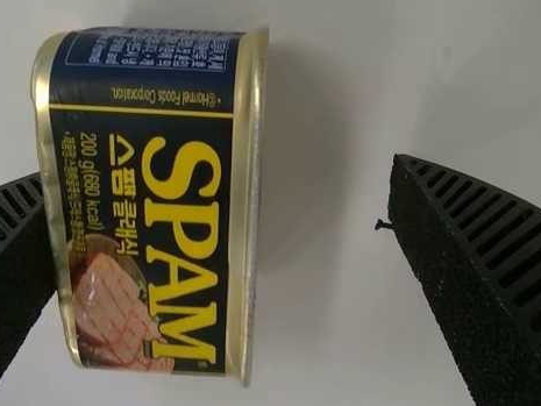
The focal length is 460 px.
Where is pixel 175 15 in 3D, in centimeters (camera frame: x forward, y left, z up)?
(14.1, 3.0, 5.9)

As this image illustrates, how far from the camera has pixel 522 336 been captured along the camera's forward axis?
2.60 inches

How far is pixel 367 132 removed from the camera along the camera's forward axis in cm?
15.9

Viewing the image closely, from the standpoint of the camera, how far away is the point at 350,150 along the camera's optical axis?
16.2cm

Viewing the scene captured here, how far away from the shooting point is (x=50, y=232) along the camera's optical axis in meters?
0.110

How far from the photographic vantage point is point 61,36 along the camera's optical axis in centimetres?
10.3

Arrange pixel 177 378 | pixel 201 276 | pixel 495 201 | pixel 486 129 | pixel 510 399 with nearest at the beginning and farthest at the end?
pixel 510 399 < pixel 495 201 < pixel 201 276 < pixel 486 129 < pixel 177 378

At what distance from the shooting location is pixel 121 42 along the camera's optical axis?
0.102 meters

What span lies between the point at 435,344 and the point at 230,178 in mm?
140

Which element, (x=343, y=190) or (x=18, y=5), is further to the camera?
(x=343, y=190)

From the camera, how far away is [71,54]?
99 mm

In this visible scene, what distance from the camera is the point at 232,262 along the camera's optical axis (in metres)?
0.113

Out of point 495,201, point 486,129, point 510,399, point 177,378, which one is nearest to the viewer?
point 510,399

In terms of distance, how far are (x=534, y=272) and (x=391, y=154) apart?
92 mm

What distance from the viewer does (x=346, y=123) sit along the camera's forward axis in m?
0.158

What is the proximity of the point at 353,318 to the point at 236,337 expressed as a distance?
8.0cm

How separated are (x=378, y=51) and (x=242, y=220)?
0.079 metres

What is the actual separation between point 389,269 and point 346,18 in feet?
0.316

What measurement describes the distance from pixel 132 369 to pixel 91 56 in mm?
84

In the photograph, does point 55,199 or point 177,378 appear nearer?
point 55,199

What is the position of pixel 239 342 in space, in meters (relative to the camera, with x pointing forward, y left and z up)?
(0.124, 0.008, -0.037)

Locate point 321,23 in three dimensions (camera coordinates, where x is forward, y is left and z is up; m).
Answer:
(0.143, -0.016, 0.058)
